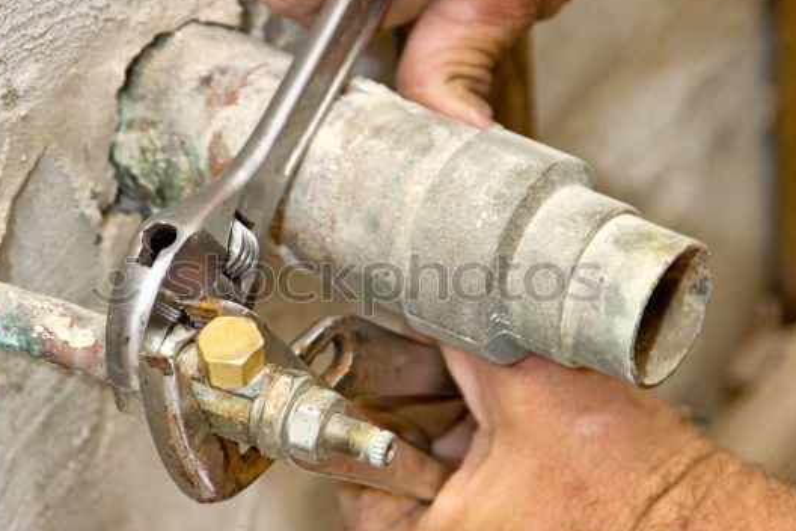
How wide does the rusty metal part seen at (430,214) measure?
About 5.5cm across.

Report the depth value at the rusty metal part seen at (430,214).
Somewhere near 69.5cm.

